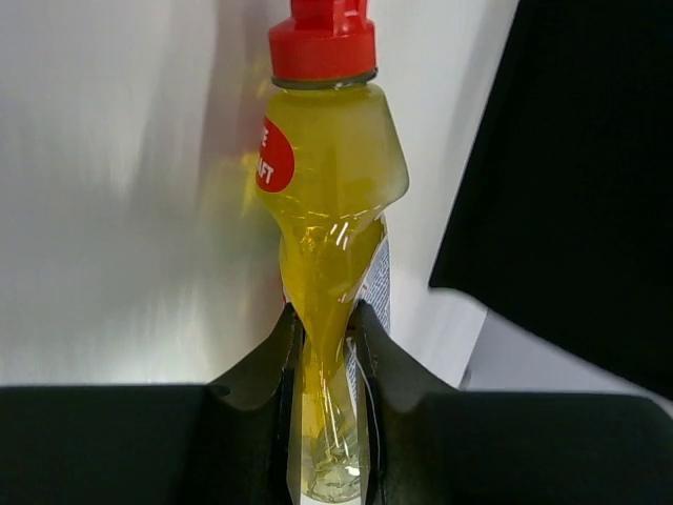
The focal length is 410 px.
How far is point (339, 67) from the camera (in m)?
0.103
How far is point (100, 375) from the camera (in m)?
0.129
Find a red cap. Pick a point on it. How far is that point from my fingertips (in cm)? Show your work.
Where the fingertips would meet: at (332, 309), depth: about 14.9 cm
Red cap: at (323, 42), depth: about 10.0 cm
Ahead = object depth - fingertip depth = 10.0 - 14.9 = -4.9 cm
Right of the fingertips: about -0.2 cm
Down from the fingertips: about -7.2 cm
Total distance = sqrt(ahead^2 + right^2 + down^2) = sqrt((-4.9)^2 + (-0.2)^2 + (-7.2)^2) = 8.7 cm
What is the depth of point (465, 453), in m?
0.035
